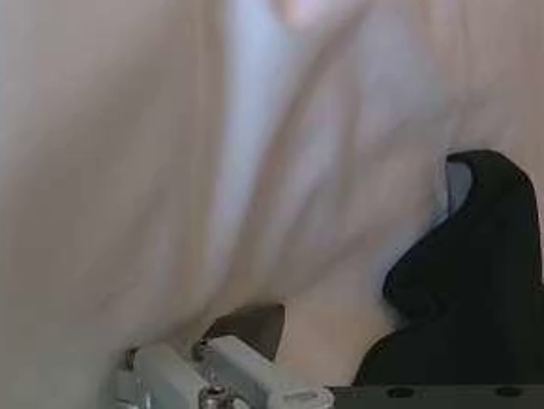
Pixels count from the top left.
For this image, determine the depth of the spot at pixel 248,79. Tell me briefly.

In this image, the depth of the spot at pixel 248,79 is roughly 170 mm.

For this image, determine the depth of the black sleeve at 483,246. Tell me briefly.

In this image, the depth of the black sleeve at 483,246 is roughly 256 mm.

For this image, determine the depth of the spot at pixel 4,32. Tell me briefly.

In this image, the depth of the spot at pixel 4,32 is roughly 121 mm.

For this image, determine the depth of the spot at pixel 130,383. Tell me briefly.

In this image, the depth of the spot at pixel 130,383 is roughly 164 mm.

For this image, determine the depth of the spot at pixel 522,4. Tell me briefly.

In this image, the depth of the spot at pixel 522,4 is roughly 277 mm.

